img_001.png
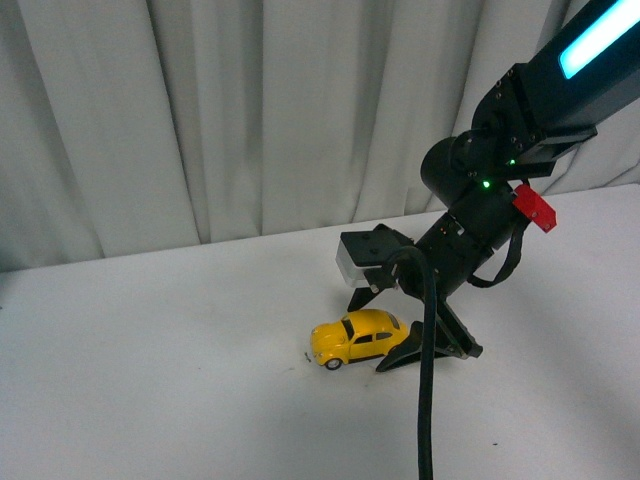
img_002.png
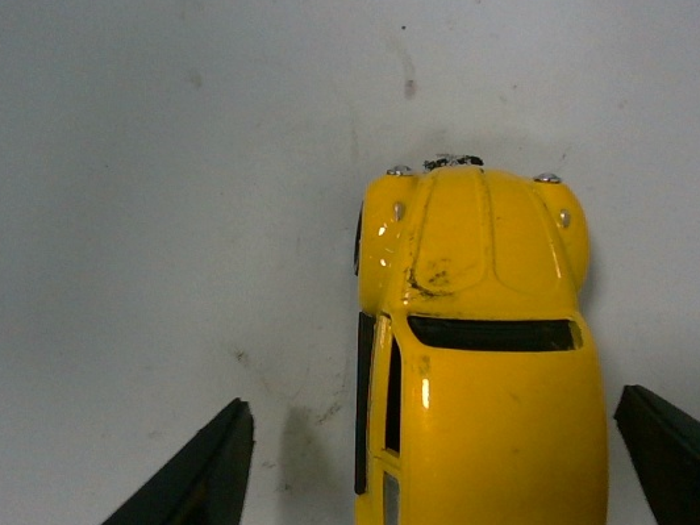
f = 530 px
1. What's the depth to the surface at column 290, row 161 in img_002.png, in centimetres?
It's about 13.5 cm away.
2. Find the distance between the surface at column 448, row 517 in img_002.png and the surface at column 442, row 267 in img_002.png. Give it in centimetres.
~4.2 cm
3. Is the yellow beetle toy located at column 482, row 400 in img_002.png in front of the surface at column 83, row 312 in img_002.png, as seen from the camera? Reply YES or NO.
YES.
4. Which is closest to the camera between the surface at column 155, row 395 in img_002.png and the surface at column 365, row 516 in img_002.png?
The surface at column 365, row 516 in img_002.png is closest.
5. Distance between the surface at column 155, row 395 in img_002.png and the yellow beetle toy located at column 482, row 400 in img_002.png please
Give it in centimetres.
Roughly 7.6 cm.
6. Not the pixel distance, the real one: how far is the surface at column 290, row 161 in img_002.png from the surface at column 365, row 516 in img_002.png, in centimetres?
Around 8.5 cm, point to point.
